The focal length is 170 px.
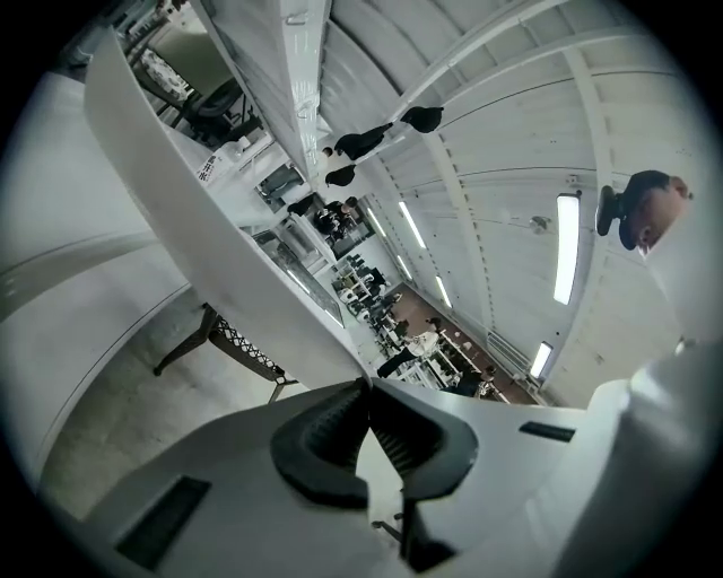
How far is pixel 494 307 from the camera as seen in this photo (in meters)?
2.600

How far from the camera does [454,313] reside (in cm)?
352.2

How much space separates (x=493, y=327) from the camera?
291.7 centimetres

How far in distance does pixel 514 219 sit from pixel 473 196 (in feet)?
1.832

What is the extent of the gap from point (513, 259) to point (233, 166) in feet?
10.254

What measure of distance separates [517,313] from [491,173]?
2220 mm

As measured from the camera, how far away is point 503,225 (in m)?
1.630

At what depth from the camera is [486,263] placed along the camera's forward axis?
220.0 centimetres

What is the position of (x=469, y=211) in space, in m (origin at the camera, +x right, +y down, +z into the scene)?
(1.366, -1.033, 1.880)

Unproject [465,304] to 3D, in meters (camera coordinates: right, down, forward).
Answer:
(2.020, 0.254, 3.066)

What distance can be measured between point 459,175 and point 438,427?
246.6 centimetres

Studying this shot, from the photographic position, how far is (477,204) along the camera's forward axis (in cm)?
175.5

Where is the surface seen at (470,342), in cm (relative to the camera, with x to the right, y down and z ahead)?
(267.8, 128.6, 377.4)

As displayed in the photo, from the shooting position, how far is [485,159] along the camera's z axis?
125.8 cm

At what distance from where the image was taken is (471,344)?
377.6cm

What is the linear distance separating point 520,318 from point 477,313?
82.2 cm

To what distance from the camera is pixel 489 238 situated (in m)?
1.908
